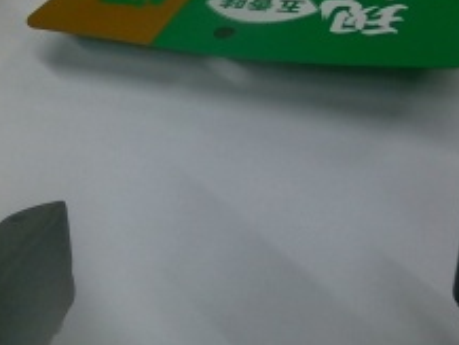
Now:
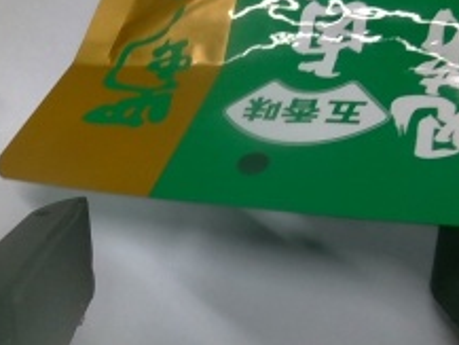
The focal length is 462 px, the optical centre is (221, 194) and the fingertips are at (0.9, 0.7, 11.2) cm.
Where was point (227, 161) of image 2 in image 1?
[206, 30]
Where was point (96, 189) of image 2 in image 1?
[108, 38]
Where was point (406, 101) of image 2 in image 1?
[331, 2]
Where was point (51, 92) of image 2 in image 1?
out of view
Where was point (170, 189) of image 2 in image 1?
[165, 43]
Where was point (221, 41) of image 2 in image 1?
out of view
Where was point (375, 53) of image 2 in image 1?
out of view
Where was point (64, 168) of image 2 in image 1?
[84, 25]
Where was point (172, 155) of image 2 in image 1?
[164, 22]
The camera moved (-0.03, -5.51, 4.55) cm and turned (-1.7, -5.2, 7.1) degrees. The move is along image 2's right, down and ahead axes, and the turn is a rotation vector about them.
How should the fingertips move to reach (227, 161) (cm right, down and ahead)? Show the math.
Match in image 1: (206, 30)
Lens distortion: small
Without the rotation = (206, 30) rotated by (1.7, 5.2, -7.1) degrees = (227, 15)
Parallax in y = 15 - 161 = -146 px
Pixels from centre = 15 - 194 = -179 px
Depth = (focal length * move down - pixels from centre * move ahead) / parallax = (462 * (-5.51) - (-179) * 4.55) / (-146) = (-2545.62 - (-814.45)) / (-146) = -1731.17 / (-146) = 11.9 cm
Right of the camera = (x - centre x) * depth / focal length = (227 - 221) * 11.9 / 462 = 0.2 cm
Down from the camera = (y - centre y) * depth / focal length = (161 - 194) * 11.9 / 462 = -0.8 cm
Offset = (right, down, depth) - fingertips = (0.2, -0.8, 11.9) - (0.9, 0.7, 11.2) = (-0.7, -1.5, 0.7) cm
Between the fingers? maybe
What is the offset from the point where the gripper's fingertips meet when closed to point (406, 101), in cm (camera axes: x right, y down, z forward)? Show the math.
Match in image 1: (331, 2)
Lens distortion: small
Without the rotation = (331, 2) rotated by (1.7, 5.2, -7.1) degrees = (351, -34)
Parallax in y = -34 - 101 = -135 px
Pixels from centre = -34 - 194 = -228 px
Depth = (focal length * move down - pixels from centre * move ahead) / parallax = (462 * (-5.51) - (-228) * 4.55) / (-135) = (-2545.62 - (-1037.4)) / (-135) = -1508.22 / (-135) = 11.2 cm
Right of the camera = (x - centre x) * depth / focal length = (406 - 221) * 11.2 / 462 = 4.5 cm
Down from the camera = (y - centre y) * depth / focal length = (101 - 194) * 11.2 / 462 = -2.3 cm
Offset = (right, down, depth) - fingertips = (4.5, -2.3, 11.2) - (0.9, 0.7, 11.2) = (3.6, -3.0, 0.0) cm
Between the fingers? no
